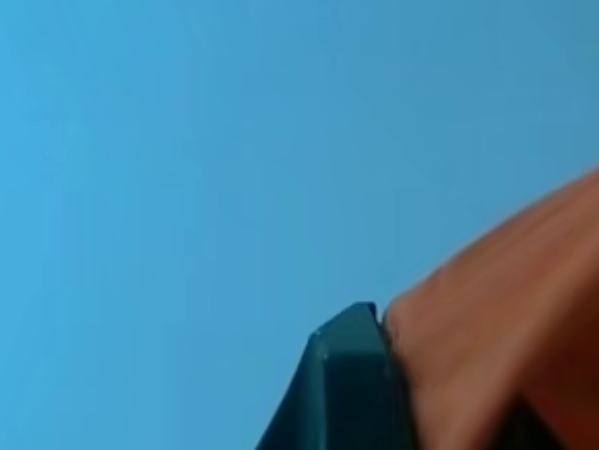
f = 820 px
In this picture, how far from the camera is the surface at (x=474, y=448)?
[A] 6.5 cm [B] 4.6 cm
-> [A] 6.5 cm
Please report the distance between the lens and the surface at (x=350, y=347).
[A] 7.8 cm [B] 4.3 cm
-> [A] 7.8 cm
If I'm looking through this camera, how far away is the surface at (x=562, y=446)?
[A] 2.5 cm [B] 6.9 cm [C] 4.1 cm [D] 1.5 cm
-> [B] 6.9 cm
Depth reading at the surface at (x=440, y=331)?
[A] 8.0 cm [B] 14.9 cm [C] 27.9 cm [D] 4.3 cm
-> [A] 8.0 cm
